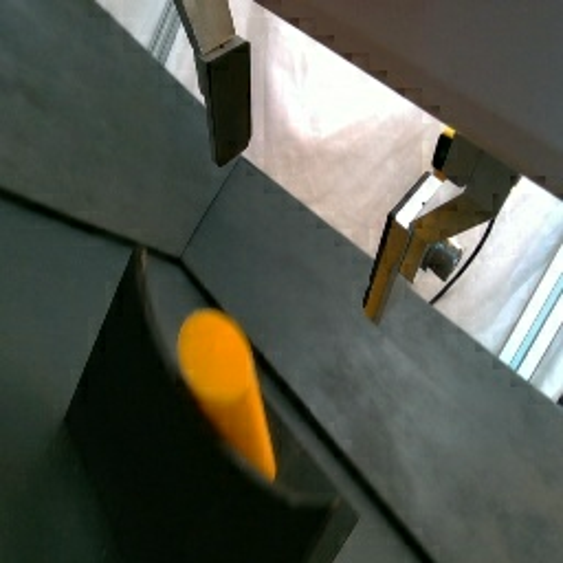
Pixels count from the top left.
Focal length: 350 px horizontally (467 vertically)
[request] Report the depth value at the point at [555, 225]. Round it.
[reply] 46 centimetres
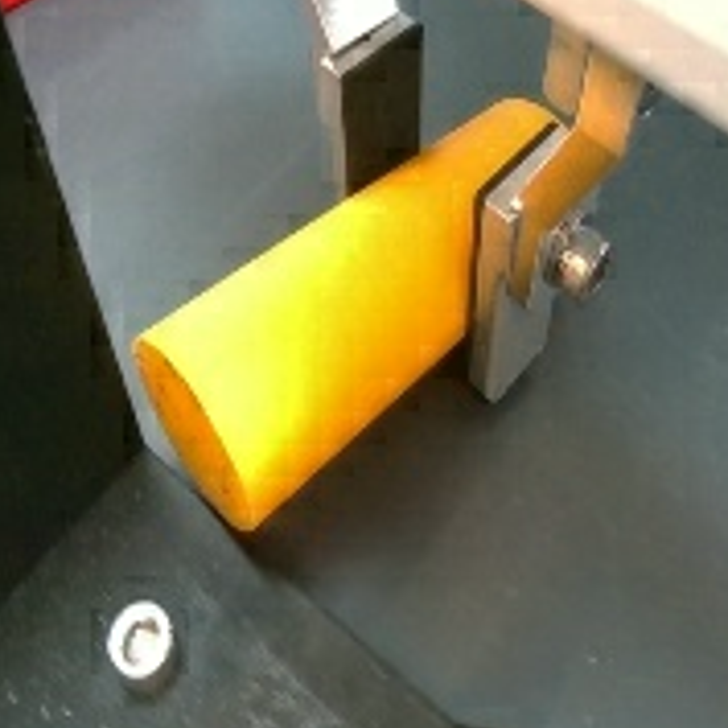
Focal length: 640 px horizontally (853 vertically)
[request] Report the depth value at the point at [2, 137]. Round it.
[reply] 8 centimetres
